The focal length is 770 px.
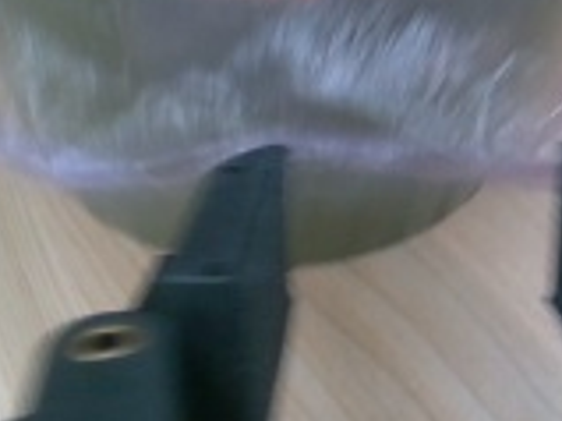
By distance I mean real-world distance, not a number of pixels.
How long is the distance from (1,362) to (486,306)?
0.405 feet

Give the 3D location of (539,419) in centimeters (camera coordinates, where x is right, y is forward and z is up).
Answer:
(6.3, 18.7, -5.1)

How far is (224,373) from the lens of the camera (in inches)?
3.08

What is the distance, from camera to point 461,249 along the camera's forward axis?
217 mm

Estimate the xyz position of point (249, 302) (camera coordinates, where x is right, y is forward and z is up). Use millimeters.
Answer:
(-3, 77, -9)

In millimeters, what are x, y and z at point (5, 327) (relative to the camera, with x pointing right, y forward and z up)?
(-69, 204, -29)

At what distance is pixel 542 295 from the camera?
0.681 feet

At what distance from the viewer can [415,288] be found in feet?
0.686

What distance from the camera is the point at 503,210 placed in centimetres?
22.4

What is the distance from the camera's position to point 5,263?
21.5cm

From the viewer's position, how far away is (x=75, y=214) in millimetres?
225

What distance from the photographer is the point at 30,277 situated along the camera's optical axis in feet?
0.696

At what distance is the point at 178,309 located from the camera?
77 millimetres
